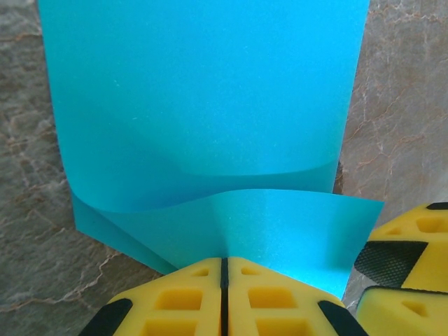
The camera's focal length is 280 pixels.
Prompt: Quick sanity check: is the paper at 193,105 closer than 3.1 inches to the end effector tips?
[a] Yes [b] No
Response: a

